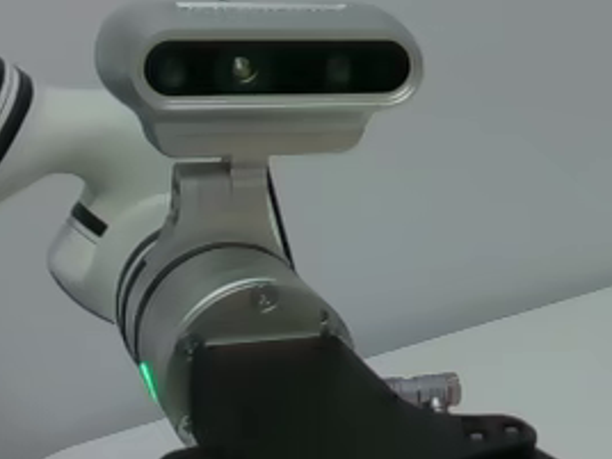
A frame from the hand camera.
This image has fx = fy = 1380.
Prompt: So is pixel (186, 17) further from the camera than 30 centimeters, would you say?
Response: Yep.

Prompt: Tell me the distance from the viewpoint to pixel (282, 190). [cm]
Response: 92.1 centimeters.

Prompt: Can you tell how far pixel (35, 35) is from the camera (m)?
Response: 0.879 meters.

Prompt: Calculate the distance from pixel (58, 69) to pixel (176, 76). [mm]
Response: 492 millimeters.

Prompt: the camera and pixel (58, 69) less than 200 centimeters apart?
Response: Yep.

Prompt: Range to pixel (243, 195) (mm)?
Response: 462 millimeters.

